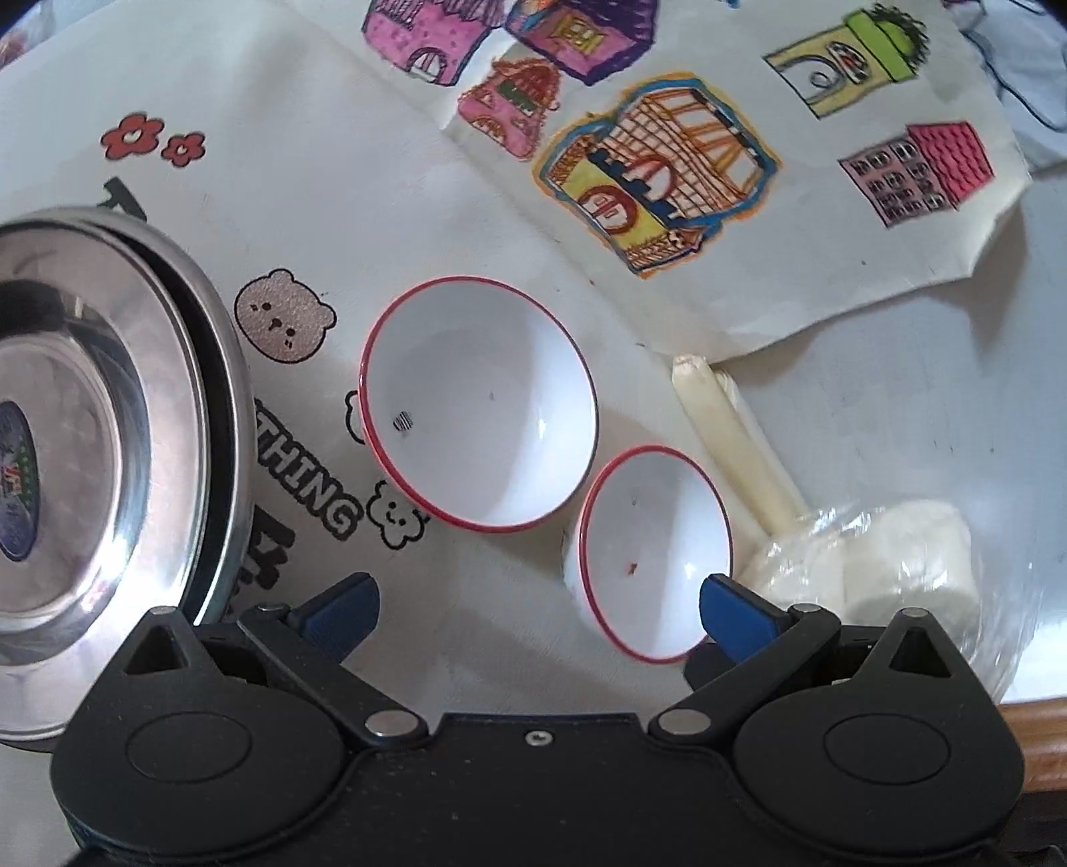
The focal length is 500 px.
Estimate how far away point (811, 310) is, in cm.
20.0
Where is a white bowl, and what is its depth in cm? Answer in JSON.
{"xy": [475, 387], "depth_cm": 19.0}
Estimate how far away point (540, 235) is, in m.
0.232
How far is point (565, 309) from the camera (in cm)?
23.1
